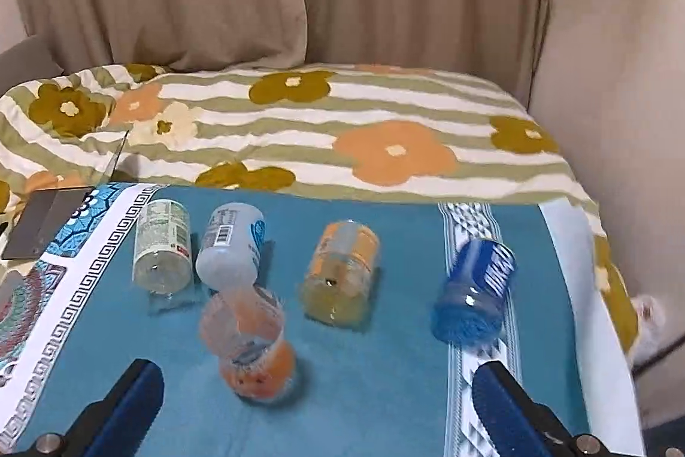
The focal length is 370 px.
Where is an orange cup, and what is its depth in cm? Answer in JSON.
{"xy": [262, 372], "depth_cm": 25.2}
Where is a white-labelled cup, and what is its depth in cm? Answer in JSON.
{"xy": [232, 244], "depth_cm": 33.2}
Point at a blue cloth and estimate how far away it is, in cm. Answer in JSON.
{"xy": [350, 439], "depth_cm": 26.7}
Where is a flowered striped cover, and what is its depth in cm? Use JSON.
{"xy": [314, 133], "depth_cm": 90.1}
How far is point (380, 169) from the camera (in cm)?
79.8
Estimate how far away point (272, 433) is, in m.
0.273
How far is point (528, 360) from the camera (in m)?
0.295
